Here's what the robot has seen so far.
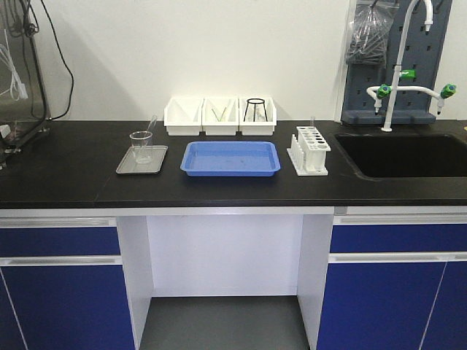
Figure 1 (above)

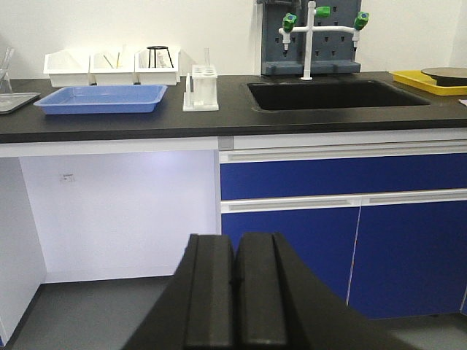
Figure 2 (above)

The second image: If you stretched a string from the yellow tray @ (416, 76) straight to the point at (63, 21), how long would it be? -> 54.1 in.
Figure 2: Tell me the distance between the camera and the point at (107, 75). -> 51.8 in.
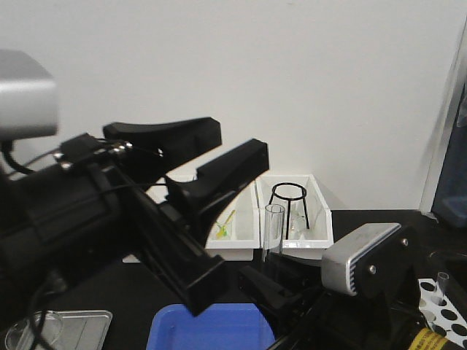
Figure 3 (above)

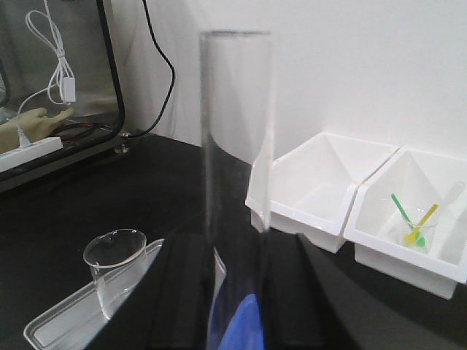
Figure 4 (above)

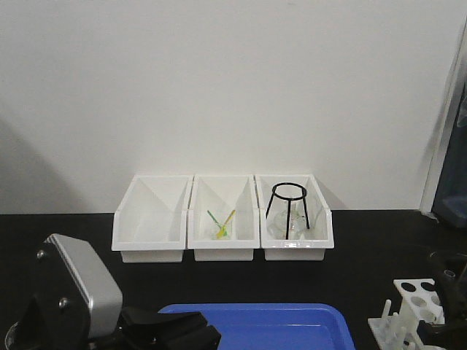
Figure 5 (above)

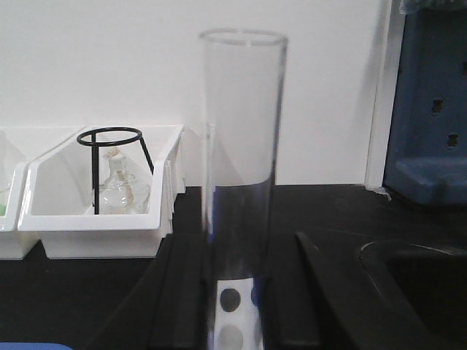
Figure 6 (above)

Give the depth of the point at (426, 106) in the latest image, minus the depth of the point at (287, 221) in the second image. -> -17.2 in.
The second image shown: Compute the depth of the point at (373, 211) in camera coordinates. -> 39.5 in.
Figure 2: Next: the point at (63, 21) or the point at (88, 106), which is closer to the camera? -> The point at (88, 106).
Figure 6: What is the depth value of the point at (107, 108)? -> 23.1 in.
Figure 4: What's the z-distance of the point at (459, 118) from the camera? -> 22.7 in.
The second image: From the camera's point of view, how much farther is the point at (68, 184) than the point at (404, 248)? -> 9.4 in.
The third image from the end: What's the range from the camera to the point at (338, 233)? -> 20.6 in.
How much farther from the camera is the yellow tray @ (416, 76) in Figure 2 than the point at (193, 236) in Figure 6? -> 48.7 in.
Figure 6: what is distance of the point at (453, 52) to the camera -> 20.9 in.
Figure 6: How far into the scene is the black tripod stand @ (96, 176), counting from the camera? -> 17.4 in.
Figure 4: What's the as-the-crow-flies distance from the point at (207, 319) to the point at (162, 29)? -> 38.5 in.
